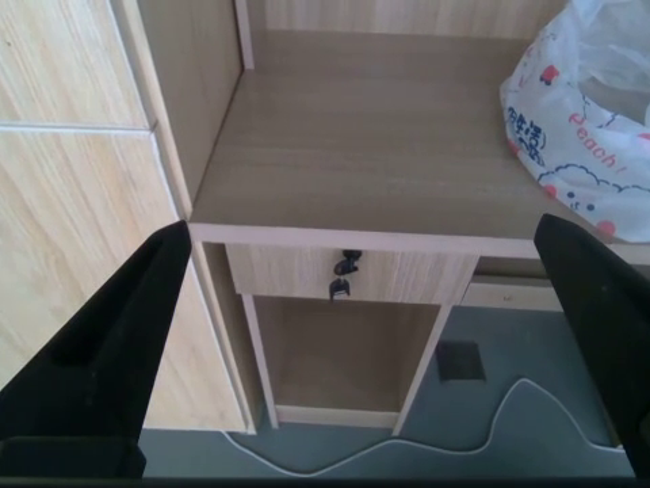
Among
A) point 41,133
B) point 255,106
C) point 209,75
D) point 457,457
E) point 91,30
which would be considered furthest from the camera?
point 457,457

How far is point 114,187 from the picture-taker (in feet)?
1.455

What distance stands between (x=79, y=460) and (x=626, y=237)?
533 millimetres

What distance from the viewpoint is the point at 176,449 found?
3.279ft

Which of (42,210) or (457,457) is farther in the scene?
(457,457)

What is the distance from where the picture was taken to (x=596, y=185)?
0.465 metres

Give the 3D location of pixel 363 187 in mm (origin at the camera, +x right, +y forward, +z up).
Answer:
(45, 517, 65)

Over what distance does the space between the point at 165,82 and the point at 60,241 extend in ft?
0.838

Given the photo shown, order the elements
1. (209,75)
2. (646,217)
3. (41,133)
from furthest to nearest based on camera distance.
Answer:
(209,75) > (646,217) > (41,133)

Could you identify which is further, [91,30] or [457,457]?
[457,457]

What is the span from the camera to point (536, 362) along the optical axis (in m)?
1.138

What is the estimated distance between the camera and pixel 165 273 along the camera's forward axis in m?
0.111

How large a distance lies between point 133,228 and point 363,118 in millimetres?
328

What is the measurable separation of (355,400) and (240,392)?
0.273 m

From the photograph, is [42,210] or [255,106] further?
[255,106]

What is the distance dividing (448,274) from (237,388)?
48.8 cm

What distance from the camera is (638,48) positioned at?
59.3 cm

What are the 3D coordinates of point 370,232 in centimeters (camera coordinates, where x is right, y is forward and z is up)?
(4.8, 47.1, 1.1)

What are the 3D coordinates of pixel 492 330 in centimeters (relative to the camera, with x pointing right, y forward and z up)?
(45.3, 119.6, -23.5)

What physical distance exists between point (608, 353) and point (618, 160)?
42.6 cm

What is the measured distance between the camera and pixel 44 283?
0.586 metres

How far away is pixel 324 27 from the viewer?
756 mm

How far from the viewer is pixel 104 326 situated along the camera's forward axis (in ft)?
0.293
